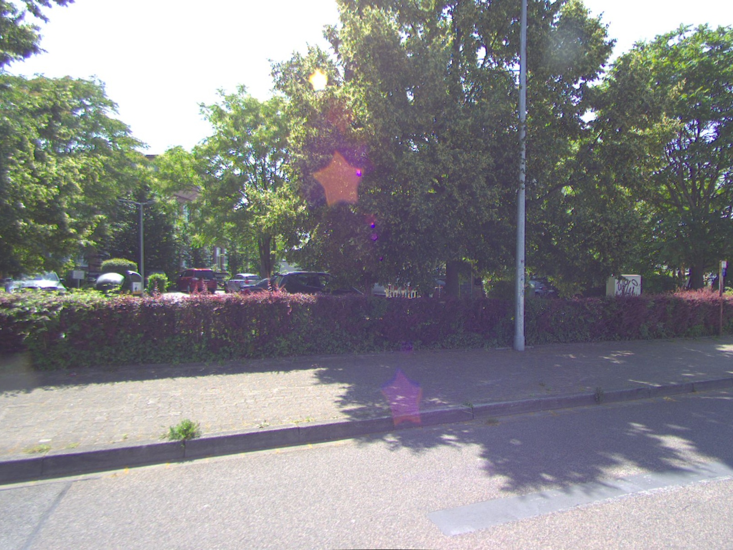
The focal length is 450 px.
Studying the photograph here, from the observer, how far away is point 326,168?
27.7ft

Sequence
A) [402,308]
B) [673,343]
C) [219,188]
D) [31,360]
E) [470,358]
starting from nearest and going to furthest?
[31,360]
[470,358]
[402,308]
[673,343]
[219,188]

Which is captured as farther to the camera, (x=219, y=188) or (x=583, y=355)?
(x=219, y=188)

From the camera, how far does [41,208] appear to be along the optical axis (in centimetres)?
864

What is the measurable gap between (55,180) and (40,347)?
3.84m

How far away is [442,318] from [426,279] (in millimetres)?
1338

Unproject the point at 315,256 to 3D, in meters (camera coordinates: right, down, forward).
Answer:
(-1.14, -0.40, 10.36)

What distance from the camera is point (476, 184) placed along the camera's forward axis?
346 inches

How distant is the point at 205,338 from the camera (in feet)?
23.1

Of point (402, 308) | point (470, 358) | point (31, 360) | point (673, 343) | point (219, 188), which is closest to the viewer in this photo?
point (31, 360)

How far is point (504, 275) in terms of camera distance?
14.5m

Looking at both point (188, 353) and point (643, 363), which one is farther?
point (643, 363)

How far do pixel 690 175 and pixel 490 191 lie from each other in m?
17.6

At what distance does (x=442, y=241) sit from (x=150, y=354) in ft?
18.9

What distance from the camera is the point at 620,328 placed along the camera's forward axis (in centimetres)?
1057

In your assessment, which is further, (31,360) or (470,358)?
(470,358)

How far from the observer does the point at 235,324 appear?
23.6ft

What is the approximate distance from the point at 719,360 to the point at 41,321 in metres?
11.2

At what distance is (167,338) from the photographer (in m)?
6.85

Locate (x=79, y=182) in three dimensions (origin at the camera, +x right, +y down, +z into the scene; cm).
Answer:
(-636, -196, 1035)

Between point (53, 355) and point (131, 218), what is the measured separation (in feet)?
117

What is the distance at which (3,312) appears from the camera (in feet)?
19.9

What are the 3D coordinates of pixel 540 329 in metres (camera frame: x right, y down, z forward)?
(3.78, 1.12, 9.57)
